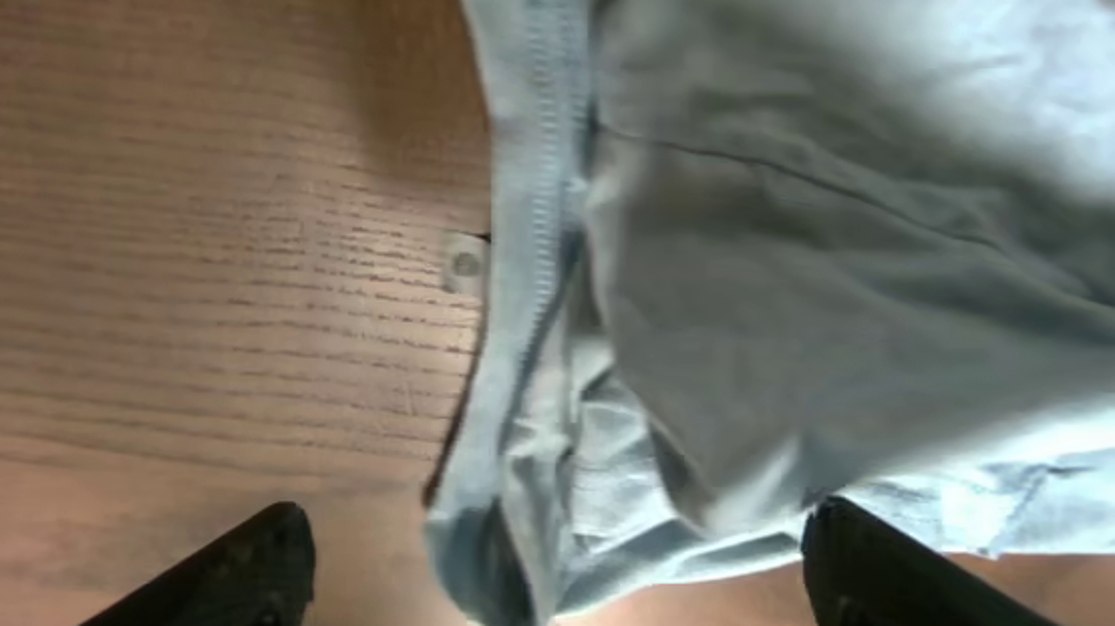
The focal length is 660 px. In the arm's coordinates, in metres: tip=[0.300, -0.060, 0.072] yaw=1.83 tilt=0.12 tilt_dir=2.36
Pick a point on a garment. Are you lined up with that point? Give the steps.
Garment: pixel (844, 284)
Spot straight below the gripper: (524, 314)
Offset right in the image: about 0.080 m
Offset up in the image: about 0.010 m
Image right, in the arm's axes = (cos(yaw), sin(yaw)) = (cos(1.83), sin(1.83)) = (-0.256, 0.967)
Image up, in the arm's axes = (-sin(yaw), cos(yaw)) = (-0.967, -0.256)
Move = offset right * image right + offset up * image up = 0.080 * (-0.256, 0.967) + 0.010 * (-0.967, -0.256) = (-0.030, 0.075) m
Target = tip + move = (0.300, -0.060) + (-0.030, 0.075) = (0.270, 0.015) m
Distance to move = sqrt((-0.030)^2 + 0.075^2) = 0.081 m
Lined up (within 0.02 m)? 0.081 >= 0.02, so no
